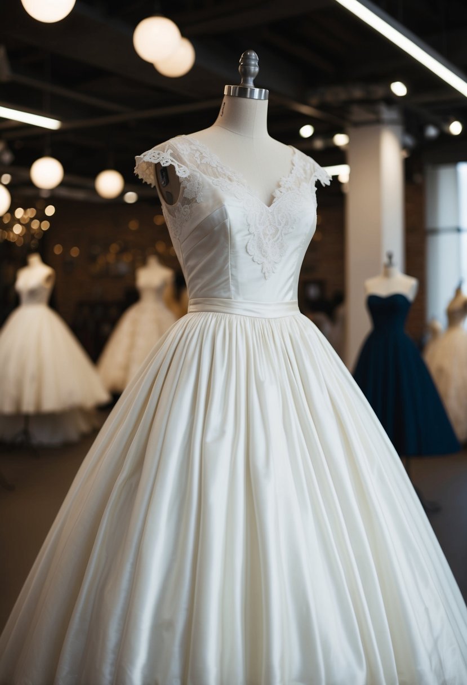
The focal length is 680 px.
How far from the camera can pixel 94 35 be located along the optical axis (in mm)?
4879

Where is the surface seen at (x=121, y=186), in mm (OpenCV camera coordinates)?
(-1109, -1549, 6738)

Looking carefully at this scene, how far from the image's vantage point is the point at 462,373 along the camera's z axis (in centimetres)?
701

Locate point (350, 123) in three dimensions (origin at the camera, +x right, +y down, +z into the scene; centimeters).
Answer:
(119, -223, 690)

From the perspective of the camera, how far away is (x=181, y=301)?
10117mm

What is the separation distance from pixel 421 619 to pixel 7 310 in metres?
10.2

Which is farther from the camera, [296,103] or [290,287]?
[296,103]

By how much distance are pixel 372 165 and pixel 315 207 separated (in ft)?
16.4

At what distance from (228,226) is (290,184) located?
272mm

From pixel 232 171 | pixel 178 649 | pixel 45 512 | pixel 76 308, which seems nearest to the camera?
pixel 178 649

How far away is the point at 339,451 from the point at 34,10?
2744 mm

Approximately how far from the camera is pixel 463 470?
18.2 ft

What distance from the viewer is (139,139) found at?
30.7ft

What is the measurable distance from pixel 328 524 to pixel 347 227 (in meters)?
5.56

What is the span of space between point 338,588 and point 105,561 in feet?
1.94

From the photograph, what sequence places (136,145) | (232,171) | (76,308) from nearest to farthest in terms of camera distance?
1. (232,171)
2. (136,145)
3. (76,308)

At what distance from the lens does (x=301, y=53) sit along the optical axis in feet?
20.0

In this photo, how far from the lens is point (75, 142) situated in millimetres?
9648

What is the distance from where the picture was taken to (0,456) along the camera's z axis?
19.4 ft

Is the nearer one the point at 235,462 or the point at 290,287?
the point at 235,462

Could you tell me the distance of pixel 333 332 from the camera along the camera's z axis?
9.83 metres

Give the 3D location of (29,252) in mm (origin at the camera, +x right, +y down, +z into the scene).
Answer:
(-3577, -1576, 11883)

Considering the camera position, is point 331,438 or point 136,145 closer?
point 331,438
